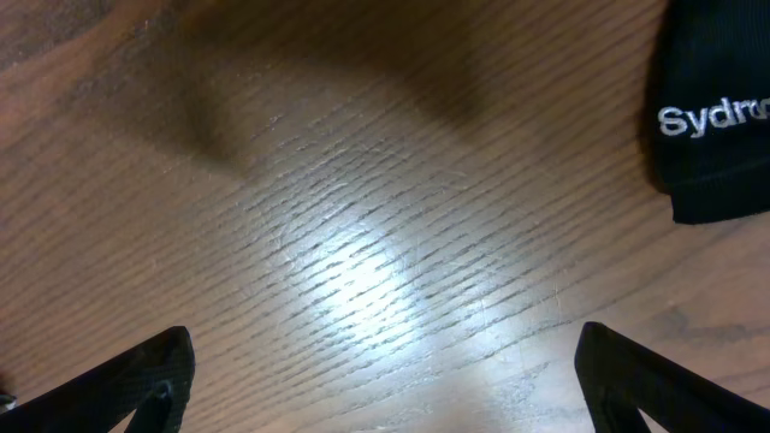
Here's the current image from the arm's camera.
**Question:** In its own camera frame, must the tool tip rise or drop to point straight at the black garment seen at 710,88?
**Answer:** Up

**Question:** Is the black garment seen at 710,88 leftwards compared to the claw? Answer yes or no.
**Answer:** No

